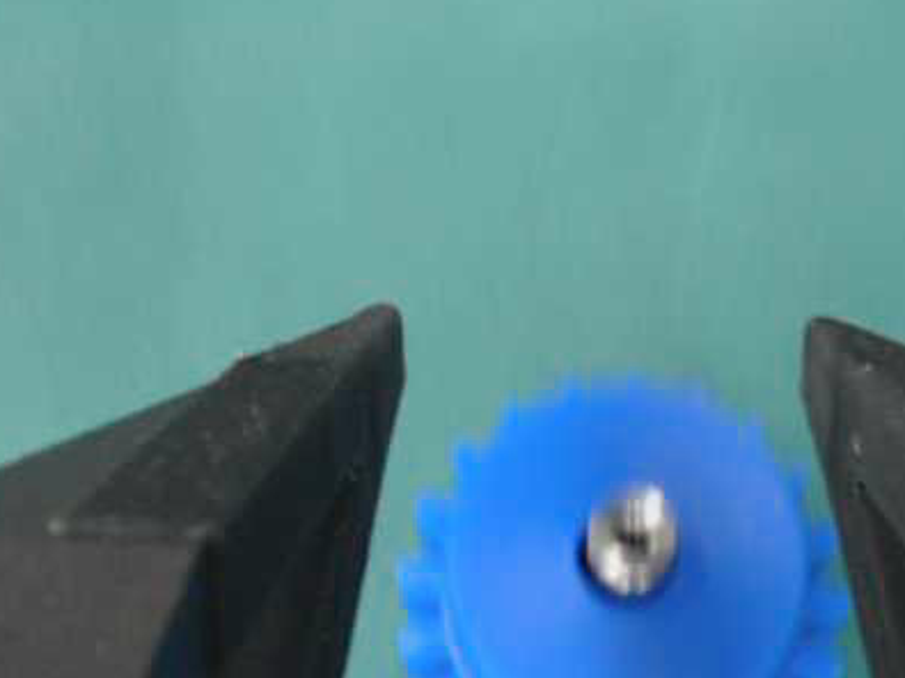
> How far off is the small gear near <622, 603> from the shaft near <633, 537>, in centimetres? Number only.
0.9
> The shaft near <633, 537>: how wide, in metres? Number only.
0.012
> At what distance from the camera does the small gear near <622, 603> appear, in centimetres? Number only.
19.5
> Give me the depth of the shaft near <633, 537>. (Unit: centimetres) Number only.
19.6
